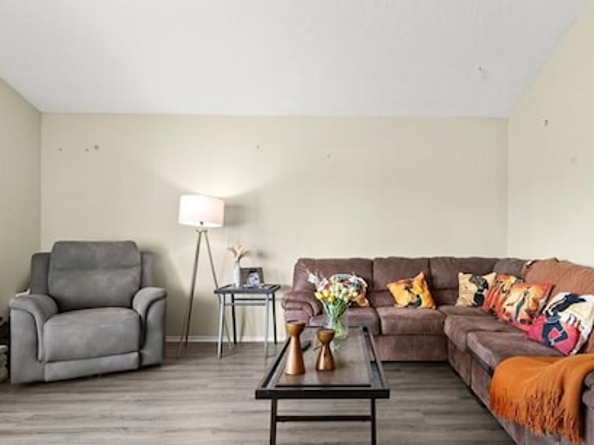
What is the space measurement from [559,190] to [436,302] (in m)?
1.54

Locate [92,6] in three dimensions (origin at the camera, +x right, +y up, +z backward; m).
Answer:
(-1.48, 1.61, -3.36)

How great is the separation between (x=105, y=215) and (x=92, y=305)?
1134mm

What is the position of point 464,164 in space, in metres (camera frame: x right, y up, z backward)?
(1.86, 0.65, -4.25)

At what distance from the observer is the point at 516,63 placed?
3.41 m

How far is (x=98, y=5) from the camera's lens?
131 inches

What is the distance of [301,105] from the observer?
14.0 ft

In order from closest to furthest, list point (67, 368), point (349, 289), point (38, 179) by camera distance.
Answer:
point (349, 289) → point (67, 368) → point (38, 179)

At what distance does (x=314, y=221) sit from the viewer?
174 inches

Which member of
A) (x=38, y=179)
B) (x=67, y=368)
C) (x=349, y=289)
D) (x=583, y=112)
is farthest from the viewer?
(x=38, y=179)

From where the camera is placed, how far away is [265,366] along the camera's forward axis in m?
3.56

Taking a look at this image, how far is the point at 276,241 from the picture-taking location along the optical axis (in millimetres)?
4455

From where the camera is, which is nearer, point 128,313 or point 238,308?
point 128,313

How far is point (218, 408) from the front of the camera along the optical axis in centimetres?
271

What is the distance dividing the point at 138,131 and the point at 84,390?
266 centimetres

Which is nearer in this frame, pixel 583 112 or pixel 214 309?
pixel 583 112

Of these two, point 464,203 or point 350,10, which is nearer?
point 350,10

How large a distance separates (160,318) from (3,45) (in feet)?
8.62

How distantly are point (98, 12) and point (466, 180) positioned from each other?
3.64m

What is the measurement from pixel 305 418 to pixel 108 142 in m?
3.99

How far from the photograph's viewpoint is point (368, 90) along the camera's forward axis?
13.0 ft

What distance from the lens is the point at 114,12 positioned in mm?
3388

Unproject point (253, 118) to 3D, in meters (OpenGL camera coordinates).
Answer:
(-0.43, 1.12, -4.53)
